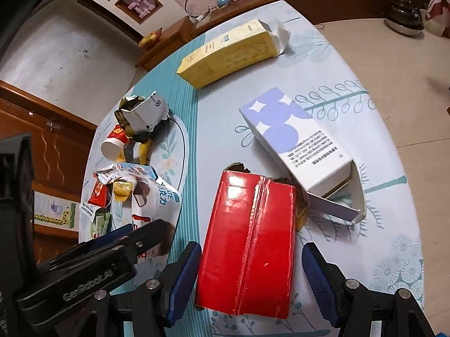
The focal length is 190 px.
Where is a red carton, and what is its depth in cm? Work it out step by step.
Pixel: (249, 247)
Edge pixels: (204, 239), (293, 249)
Span in the image = sqrt((293 - 204)^2 + (249 - 239)^2) = 90 px
Physical span: about 5.4 cm
Distance = focal length * physical span / span in the image = 190 * 5.4 / 90 = 11.4 cm
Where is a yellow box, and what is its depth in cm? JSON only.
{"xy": [229, 52], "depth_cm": 18.2}
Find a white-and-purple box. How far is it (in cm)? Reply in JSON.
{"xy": [300, 144], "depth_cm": 12.0}
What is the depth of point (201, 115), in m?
0.23
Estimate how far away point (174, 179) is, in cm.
22.2
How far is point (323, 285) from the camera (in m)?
0.08
